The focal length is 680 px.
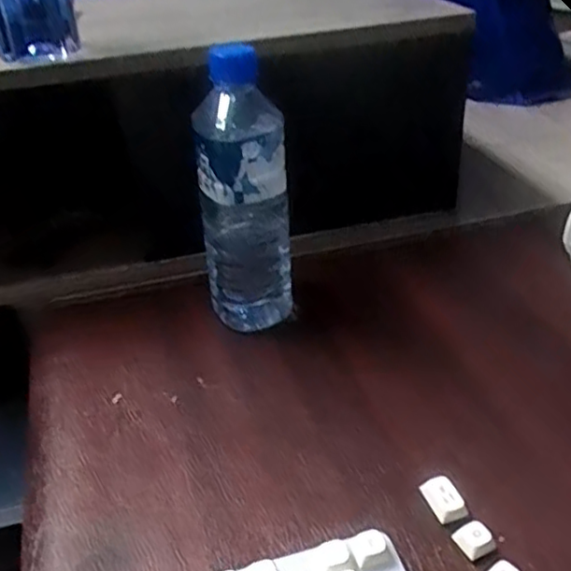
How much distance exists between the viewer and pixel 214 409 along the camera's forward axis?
482 mm

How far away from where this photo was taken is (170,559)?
1.230 ft

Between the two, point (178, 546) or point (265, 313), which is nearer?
point (178, 546)

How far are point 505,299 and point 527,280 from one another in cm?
3.3

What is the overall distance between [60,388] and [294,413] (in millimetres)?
182

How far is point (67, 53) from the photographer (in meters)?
0.549

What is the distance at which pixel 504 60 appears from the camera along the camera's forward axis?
39.70 inches

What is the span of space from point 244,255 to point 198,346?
0.086m

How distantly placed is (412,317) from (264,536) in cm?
24.3

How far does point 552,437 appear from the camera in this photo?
45.5 centimetres

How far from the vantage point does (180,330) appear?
0.595m

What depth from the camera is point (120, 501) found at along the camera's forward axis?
16.49 inches

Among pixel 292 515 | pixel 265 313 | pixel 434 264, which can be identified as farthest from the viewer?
pixel 434 264

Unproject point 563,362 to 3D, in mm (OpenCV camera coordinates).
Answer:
(214, 59, 527)

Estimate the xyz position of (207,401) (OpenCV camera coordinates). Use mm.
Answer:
(-56, 83, 487)

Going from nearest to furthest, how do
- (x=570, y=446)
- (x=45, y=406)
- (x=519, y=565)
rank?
(x=519, y=565) → (x=570, y=446) → (x=45, y=406)

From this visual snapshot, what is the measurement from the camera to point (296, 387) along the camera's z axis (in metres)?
0.520

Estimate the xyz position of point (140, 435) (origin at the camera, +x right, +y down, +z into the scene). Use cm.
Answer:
(-10.1, 10.5, 47.1)

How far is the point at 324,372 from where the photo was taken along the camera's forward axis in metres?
0.526

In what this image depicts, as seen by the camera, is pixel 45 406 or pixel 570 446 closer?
pixel 570 446

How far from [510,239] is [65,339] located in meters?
0.428

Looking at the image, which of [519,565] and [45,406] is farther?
[45,406]

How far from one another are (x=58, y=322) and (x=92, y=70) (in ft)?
0.753
